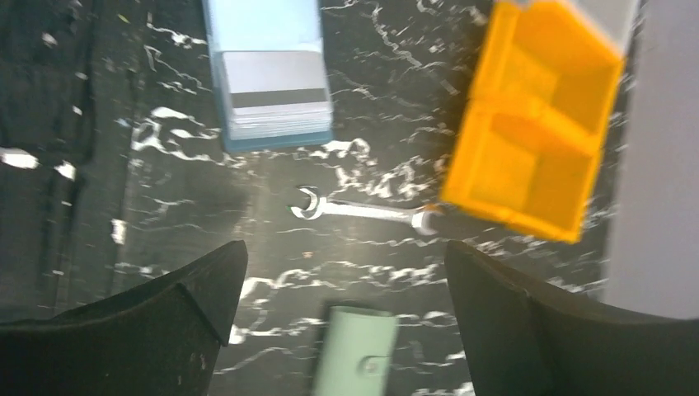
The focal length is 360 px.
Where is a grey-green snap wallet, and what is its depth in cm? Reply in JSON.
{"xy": [354, 351], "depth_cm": 36.1}
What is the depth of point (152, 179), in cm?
29.6
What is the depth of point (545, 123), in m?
0.39
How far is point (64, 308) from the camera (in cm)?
27.9
